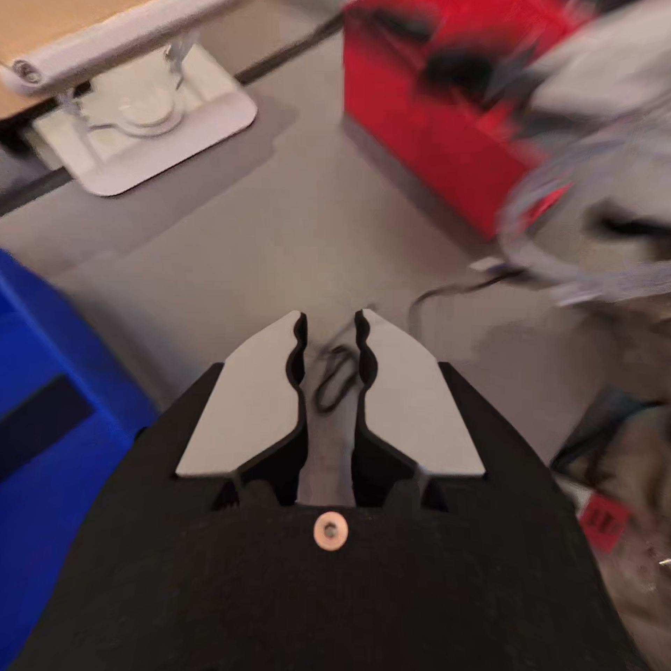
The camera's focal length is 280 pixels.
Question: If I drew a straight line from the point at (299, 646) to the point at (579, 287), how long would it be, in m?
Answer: 0.151 m

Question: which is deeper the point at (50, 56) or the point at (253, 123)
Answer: the point at (253, 123)

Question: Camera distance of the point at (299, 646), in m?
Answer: 0.038 m

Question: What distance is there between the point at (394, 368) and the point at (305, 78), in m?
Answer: 0.482 m

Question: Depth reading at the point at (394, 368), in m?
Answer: 0.091 m

